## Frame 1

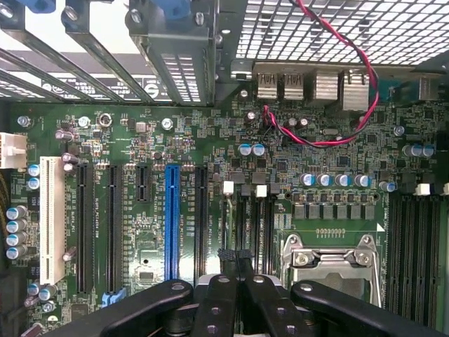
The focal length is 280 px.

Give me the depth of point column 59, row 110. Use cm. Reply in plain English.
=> The camera depth at point column 59, row 110 is 19.5 cm.
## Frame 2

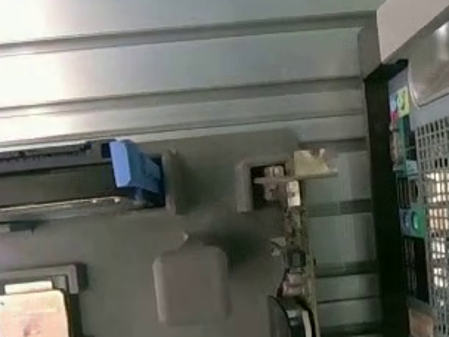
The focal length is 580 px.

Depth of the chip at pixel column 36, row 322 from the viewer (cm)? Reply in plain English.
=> Seen from the camera, the chip at pixel column 36, row 322 lies at a depth of 34.4 cm.
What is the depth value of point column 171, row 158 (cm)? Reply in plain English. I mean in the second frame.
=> The z-distance from the camera to point column 171, row 158 is 34.3 cm.
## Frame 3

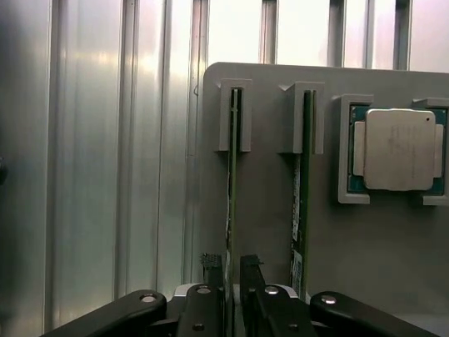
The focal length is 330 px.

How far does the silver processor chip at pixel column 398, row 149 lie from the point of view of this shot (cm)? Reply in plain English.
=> The depth of the silver processor chip at pixel column 398, row 149 is 17.4 cm.
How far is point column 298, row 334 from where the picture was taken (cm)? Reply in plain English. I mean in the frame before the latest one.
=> From the lens, point column 298, row 334 is about 28.8 cm away.
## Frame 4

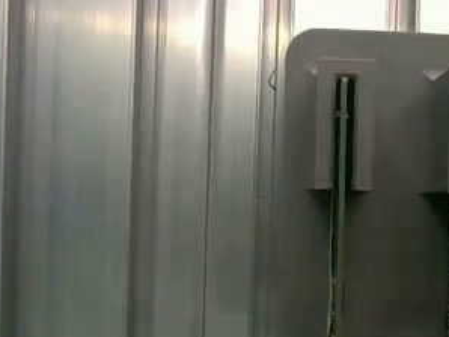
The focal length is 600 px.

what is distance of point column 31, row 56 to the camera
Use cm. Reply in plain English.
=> From the lens, point column 31, row 56 is about 20.0 cm away.
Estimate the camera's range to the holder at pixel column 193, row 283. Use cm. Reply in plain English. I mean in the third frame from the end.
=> Looking through the camera, the holder at pixel column 193, row 283 is about 22.5 cm away.
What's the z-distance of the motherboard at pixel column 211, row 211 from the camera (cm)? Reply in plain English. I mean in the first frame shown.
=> The motherboard at pixel column 211, row 211 lies at roughly 20.1 cm from the camera.
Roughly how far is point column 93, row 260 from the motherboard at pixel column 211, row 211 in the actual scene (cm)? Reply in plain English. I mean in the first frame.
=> The real-world distance between point column 93, row 260 and the motherboard at pixel column 211, row 211 is approximately 9.2 cm.
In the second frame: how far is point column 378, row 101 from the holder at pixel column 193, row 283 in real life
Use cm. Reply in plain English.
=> As the crow flies, the holder at pixel column 193, row 283 to point column 378, row 101 is 19.2 cm.
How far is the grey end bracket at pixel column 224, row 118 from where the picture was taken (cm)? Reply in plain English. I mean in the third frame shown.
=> The range from the camera to the grey end bracket at pixel column 224, row 118 is 16.2 cm.
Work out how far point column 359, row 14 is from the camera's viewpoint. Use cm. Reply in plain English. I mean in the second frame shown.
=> From where the picture was taken, point column 359, row 14 is about 38.4 cm away.
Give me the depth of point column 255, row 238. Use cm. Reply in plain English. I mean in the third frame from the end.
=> Judging by eye, point column 255, row 238 is 36.4 cm from the camera.
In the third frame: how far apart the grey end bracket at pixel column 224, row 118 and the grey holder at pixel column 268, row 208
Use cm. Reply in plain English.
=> The 3D distance between the grey end bracket at pixel column 224, row 118 and the grey holder at pixel column 268, row 208 comes to 5.7 cm.
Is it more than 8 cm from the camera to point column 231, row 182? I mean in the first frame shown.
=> Yes.
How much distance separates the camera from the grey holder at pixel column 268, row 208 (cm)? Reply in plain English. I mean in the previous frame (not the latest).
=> Relative to the camera, the grey holder at pixel column 268, row 208 sits at a depth of 18.4 cm.
